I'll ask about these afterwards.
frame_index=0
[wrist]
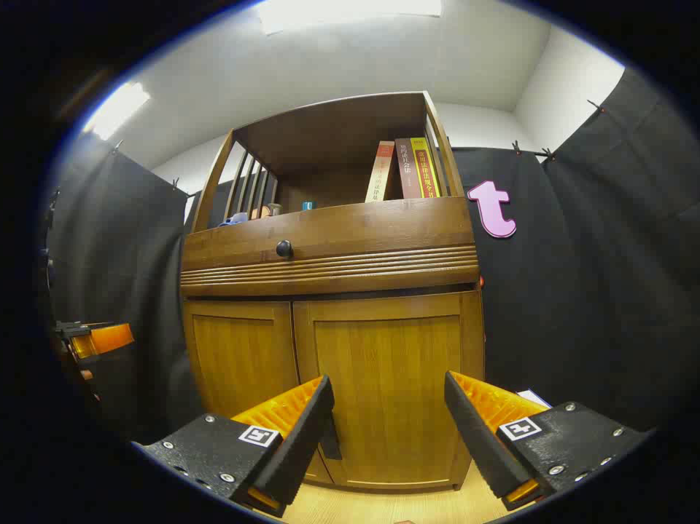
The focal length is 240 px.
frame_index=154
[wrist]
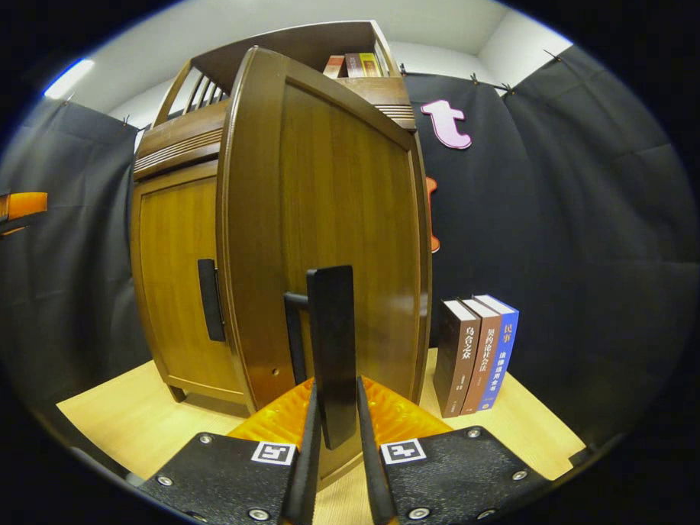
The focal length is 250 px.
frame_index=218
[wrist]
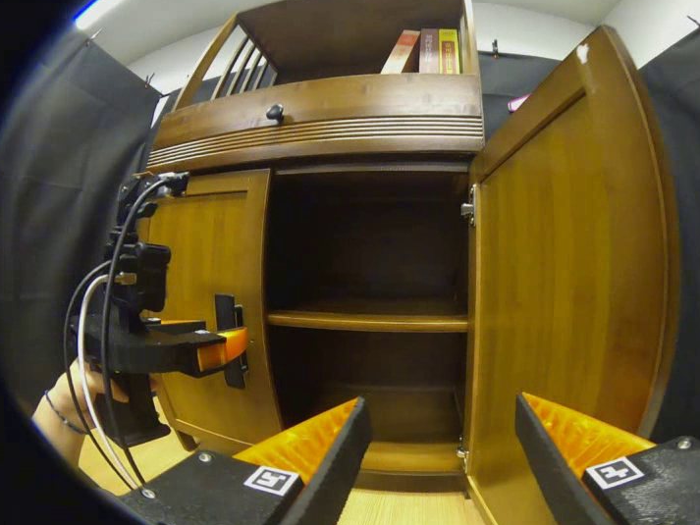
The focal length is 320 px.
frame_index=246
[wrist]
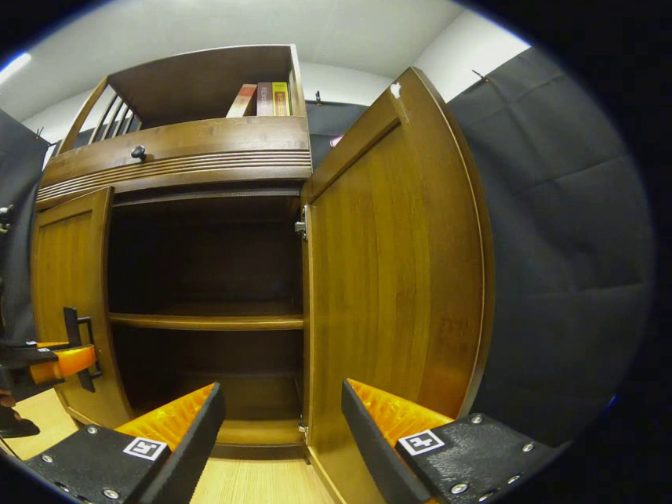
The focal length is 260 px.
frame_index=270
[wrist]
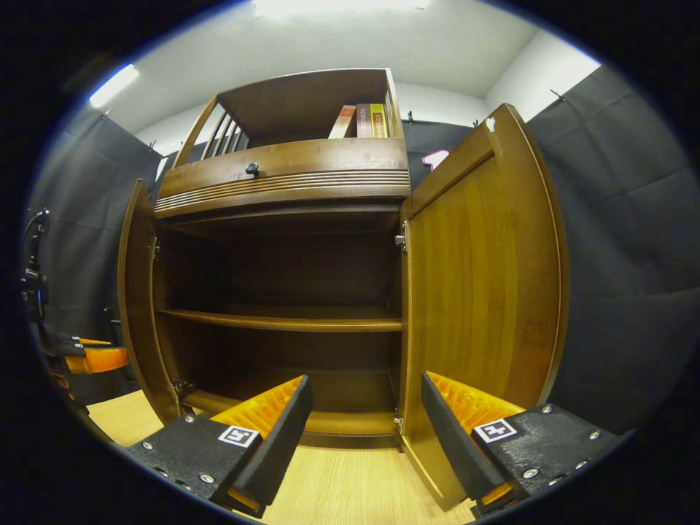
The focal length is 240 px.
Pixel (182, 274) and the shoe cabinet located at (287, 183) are 38.9 centimetres apart.
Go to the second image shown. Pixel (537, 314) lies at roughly 75.1 centimetres from the camera.
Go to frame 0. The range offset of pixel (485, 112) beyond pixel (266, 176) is 66.5 centimetres.
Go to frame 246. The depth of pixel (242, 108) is 52.8 centimetres.
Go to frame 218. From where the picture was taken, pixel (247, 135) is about 42.3 centimetres away.
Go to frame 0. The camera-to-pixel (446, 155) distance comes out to 37.8 centimetres.
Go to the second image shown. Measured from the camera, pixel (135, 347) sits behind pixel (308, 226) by 56.3 centimetres.
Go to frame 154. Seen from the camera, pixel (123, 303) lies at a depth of 73.4 centimetres.
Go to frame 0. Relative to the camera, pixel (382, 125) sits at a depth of 60.4 centimetres.
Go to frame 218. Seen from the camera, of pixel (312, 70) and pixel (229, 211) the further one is pixel (312, 70).
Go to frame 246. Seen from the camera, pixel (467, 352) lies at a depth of 9.5 centimetres.
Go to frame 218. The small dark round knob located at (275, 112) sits 39.8 centimetres from the camera.
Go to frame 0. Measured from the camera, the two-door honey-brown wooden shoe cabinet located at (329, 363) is 31.9 centimetres away.
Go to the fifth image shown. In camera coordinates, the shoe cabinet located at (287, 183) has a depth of 38.8 centimetres.
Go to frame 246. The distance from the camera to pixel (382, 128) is 15.4 centimetres.
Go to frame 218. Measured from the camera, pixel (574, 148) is 12.5 centimetres away.
